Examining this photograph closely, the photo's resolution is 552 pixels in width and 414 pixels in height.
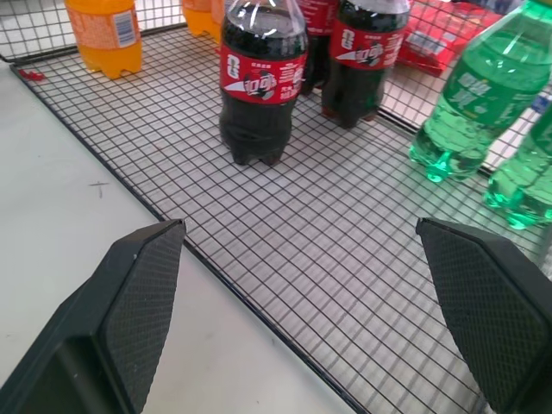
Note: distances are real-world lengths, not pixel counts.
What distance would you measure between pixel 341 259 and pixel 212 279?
0.095m

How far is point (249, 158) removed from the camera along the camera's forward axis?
0.294m

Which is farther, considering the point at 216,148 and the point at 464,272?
the point at 216,148

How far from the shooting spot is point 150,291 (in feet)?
0.243

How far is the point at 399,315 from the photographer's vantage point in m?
0.230

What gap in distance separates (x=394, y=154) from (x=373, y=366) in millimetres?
215

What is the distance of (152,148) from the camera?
30.5 centimetres

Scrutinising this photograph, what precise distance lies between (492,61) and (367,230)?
148 millimetres

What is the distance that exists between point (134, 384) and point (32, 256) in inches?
7.96

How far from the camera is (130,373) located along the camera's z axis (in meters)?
0.064

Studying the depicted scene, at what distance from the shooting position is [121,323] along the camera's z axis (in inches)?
2.40

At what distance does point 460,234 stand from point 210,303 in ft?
0.553

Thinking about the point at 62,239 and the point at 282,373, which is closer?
the point at 282,373

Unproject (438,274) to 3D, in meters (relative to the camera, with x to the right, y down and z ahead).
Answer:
(0.045, 0.019, 0.091)

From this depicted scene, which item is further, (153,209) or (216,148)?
(216,148)

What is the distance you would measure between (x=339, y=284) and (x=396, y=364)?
60mm

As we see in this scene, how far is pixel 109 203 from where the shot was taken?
0.844 ft

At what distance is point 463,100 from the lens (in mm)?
256

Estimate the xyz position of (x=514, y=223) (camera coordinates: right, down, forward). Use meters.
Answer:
(0.207, 0.016, 0.289)

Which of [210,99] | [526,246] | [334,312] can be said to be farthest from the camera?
[210,99]

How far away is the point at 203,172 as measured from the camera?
0.293 m

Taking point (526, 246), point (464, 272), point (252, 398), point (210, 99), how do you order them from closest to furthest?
point (464, 272) < point (252, 398) < point (526, 246) < point (210, 99)

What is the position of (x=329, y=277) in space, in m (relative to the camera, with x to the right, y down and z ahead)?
(0.040, 0.051, 0.242)
